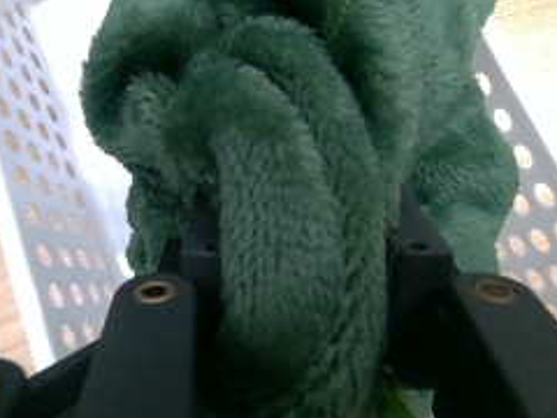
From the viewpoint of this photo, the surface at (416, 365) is 8 cm away.
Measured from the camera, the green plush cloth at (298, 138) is 7 cm away.
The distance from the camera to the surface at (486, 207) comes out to 11 cm.
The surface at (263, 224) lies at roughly 7 cm from the camera.
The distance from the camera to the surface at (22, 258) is 15 cm.
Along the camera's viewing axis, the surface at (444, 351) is 8 cm out.
